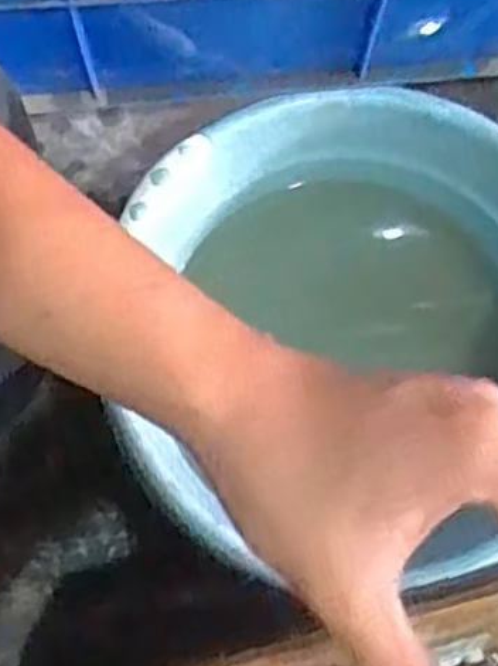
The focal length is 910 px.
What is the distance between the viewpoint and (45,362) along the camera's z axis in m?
0.307

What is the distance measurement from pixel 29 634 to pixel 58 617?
2.7 cm

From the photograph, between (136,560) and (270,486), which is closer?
(270,486)

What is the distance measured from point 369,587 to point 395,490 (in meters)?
0.029

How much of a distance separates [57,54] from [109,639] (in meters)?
0.470

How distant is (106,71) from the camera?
0.648 meters

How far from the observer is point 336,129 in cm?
73.5

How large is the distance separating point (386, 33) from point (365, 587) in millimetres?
478

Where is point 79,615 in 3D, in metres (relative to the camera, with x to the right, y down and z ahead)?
(-0.141, 0.232, 0.784)

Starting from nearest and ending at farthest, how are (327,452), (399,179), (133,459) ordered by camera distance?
(327,452) < (133,459) < (399,179)

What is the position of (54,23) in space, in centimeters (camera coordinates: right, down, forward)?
(-12.8, -20.2, 57.7)

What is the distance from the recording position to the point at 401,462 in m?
0.261

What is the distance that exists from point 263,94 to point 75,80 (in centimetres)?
14.7

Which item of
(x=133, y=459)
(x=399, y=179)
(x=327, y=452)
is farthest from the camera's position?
(x=399, y=179)

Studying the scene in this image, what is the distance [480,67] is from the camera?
2.242 ft

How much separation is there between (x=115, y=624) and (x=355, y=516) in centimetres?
56.6

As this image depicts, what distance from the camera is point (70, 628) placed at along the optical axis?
78.2cm

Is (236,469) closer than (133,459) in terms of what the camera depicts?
Yes

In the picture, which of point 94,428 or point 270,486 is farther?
point 94,428

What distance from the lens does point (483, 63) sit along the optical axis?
0.680m

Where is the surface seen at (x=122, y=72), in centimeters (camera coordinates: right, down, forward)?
(-9.3, -19.0, 65.1)

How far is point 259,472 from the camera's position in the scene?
0.889 ft

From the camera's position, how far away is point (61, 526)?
2.606 ft
